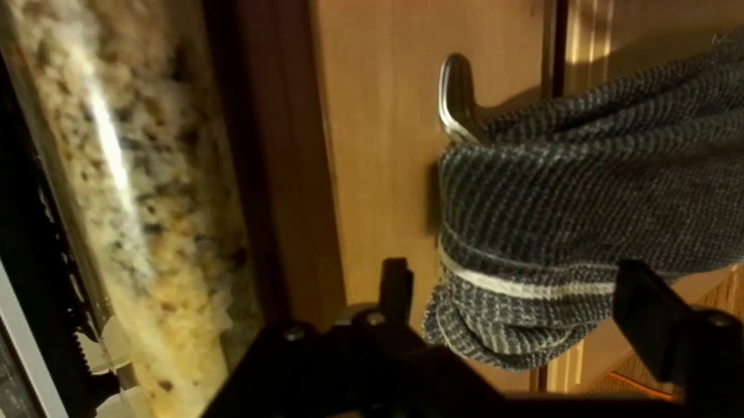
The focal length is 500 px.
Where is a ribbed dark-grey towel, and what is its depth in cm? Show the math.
Pixel: (681, 171)
Edge pixels: (605, 85), (676, 277)
Size in the image = √((676 - 605)² + (277 - 85)²) = 205 px
Real size ≈ 8.7 cm
Distance from the camera = focal length · real size / size in the image = 500 · 8.7 / 205 = 21.2 cm
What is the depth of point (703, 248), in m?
0.216
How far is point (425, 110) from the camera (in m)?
0.176
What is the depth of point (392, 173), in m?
0.174
